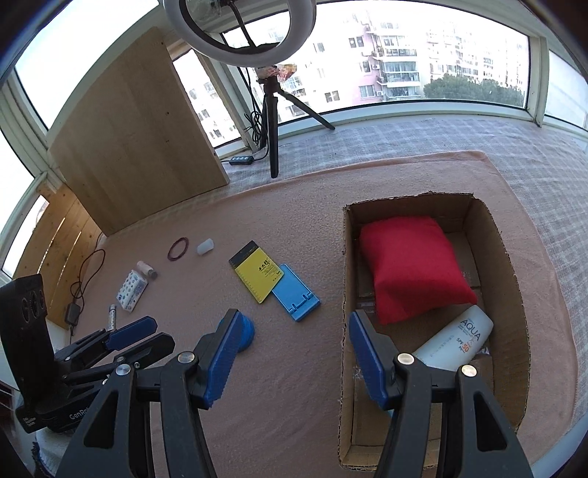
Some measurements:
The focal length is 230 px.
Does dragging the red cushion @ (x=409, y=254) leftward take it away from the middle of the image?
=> No.
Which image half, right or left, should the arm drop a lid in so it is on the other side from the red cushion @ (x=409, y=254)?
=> Left.
